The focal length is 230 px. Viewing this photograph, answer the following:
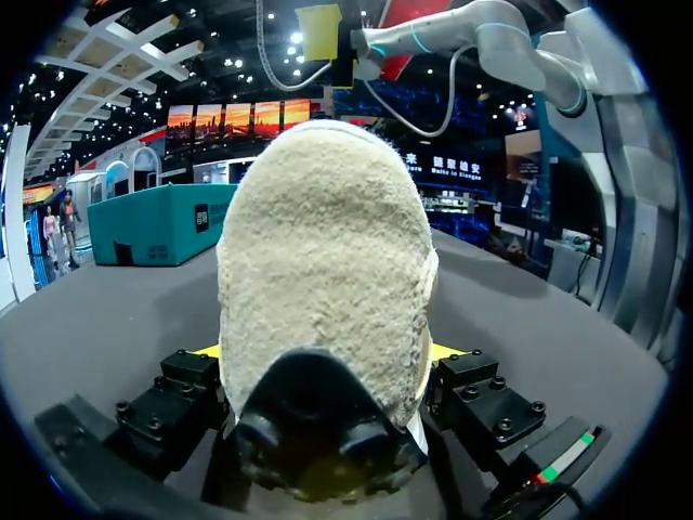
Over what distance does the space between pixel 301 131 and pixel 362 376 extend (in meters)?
0.071

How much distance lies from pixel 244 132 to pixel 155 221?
17.669ft

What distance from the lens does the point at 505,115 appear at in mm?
2831

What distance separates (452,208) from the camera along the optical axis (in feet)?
7.950

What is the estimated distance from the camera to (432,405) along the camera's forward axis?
0.071 metres

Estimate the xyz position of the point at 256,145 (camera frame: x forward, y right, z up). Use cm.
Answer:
(456.6, -191.8, 261.5)

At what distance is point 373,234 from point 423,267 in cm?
1.8

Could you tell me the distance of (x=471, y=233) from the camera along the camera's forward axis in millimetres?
2539

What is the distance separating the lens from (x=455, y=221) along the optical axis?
8.021ft

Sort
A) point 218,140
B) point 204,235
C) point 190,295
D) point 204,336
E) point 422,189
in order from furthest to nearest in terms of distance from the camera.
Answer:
point 218,140, point 422,189, point 204,235, point 190,295, point 204,336

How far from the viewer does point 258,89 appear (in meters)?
4.053

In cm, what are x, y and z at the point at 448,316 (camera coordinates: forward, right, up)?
(19.4, 10.3, -5.4)

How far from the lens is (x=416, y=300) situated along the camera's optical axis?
0.060m

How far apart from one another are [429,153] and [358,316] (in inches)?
104.50

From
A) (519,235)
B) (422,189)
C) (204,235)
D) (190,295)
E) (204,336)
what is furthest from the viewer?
(519,235)

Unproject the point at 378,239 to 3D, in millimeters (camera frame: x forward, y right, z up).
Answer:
(60, 10, 5)

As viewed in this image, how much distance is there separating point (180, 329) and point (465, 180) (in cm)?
291.3

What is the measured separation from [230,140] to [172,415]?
576.7 centimetres

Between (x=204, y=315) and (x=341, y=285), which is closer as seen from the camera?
(x=341, y=285)

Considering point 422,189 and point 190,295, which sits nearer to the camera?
point 190,295

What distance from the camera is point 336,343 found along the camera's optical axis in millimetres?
53

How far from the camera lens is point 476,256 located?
39.0 cm
